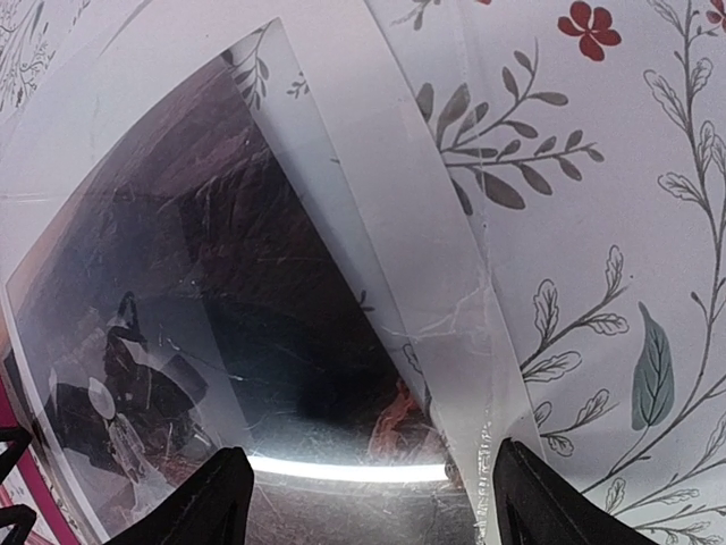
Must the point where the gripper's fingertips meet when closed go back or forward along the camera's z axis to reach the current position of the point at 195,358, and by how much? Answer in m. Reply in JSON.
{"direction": "forward", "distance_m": 0.030}

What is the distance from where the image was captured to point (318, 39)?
0.098 m

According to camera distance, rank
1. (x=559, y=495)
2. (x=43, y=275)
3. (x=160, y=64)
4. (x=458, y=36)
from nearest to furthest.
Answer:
(x=559, y=495) → (x=458, y=36) → (x=160, y=64) → (x=43, y=275)

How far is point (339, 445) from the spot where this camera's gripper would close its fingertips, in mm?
17

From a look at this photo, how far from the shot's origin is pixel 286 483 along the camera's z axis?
4.63 inches

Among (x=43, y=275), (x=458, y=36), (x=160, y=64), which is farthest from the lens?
(x=43, y=275)

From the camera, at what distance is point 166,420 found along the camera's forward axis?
135mm

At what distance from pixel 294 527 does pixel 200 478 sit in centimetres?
6.7

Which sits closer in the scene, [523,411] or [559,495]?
[559,495]

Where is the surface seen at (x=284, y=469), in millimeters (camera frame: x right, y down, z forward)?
(-27, 67, 117)

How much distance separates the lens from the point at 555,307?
0.283 feet

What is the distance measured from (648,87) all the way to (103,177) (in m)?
0.191

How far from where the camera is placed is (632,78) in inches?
2.83

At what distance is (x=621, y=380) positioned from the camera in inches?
3.21

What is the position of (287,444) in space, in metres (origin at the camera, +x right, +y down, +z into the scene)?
(-0.025, 0.056, 0.115)

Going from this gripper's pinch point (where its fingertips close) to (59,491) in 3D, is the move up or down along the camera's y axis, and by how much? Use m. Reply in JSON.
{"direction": "down", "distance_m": 0.129}

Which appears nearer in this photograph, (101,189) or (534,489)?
(534,489)

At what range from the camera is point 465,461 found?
0.096 m

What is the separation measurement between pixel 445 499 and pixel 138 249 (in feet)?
0.443

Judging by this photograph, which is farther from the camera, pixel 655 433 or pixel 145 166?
pixel 145 166

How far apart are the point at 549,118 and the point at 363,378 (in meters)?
0.083

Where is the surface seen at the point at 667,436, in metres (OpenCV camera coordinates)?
(0.084, 0.046, 0.077)

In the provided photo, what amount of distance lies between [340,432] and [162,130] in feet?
0.388

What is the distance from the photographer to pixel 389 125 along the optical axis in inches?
3.72

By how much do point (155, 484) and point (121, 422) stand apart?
34 mm

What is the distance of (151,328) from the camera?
0.130 meters

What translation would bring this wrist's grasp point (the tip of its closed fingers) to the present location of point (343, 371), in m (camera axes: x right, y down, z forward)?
(-0.008, -0.024, 0.012)
